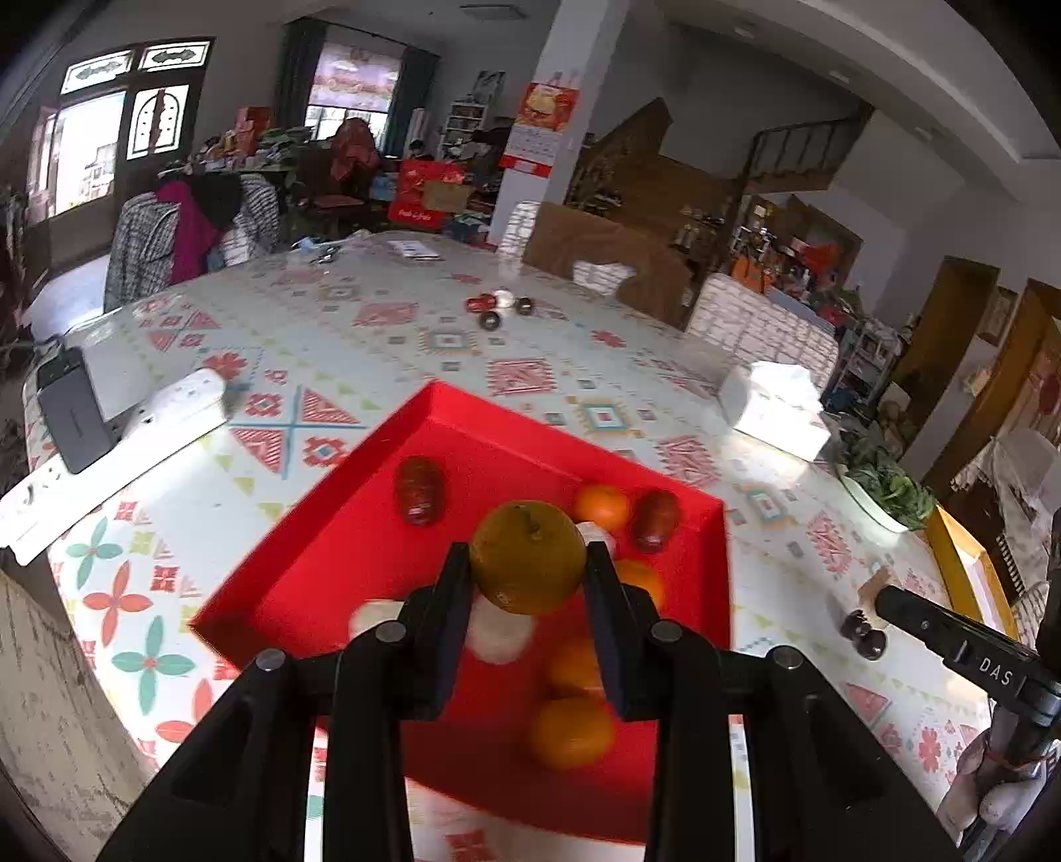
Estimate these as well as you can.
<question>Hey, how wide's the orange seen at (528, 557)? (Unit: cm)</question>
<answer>Width-wise, the orange seen at (528, 557) comes in at 3.2 centimetres.</answer>
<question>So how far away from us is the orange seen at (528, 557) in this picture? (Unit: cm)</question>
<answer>The range from the camera to the orange seen at (528, 557) is 10.3 centimetres.</answer>
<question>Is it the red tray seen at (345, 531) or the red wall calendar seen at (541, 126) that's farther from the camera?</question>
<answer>Comparing the red wall calendar seen at (541, 126) and the red tray seen at (345, 531), the more distant object is the red wall calendar.</answer>
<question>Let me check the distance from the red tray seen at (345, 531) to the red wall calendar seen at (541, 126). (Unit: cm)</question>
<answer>The actual distance between the red tray seen at (345, 531) and the red wall calendar seen at (541, 126) is close to 274.0 centimetres.</answer>
